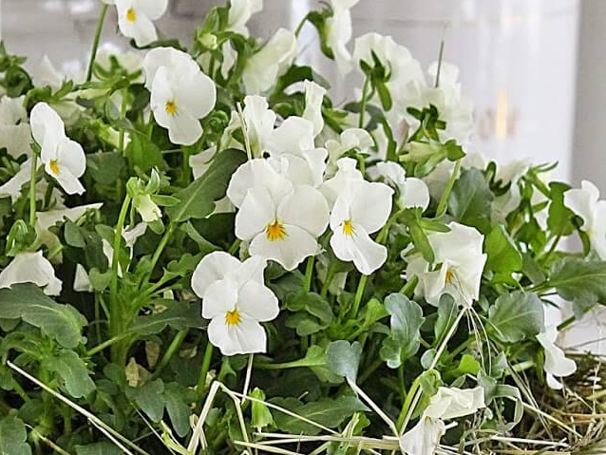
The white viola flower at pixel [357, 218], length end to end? approximately 3.6cm
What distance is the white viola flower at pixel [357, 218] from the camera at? approximately 88.6cm
